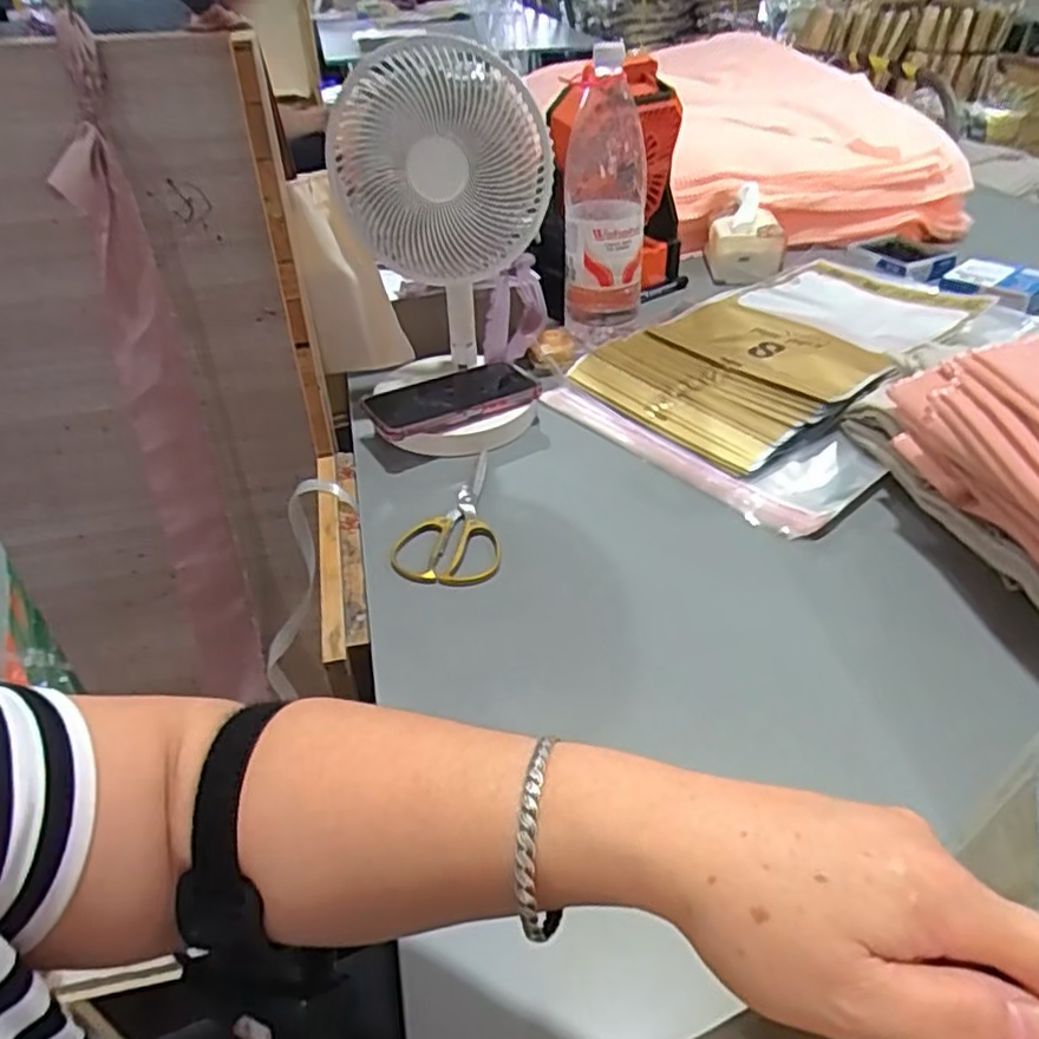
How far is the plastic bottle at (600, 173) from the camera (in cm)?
87.5
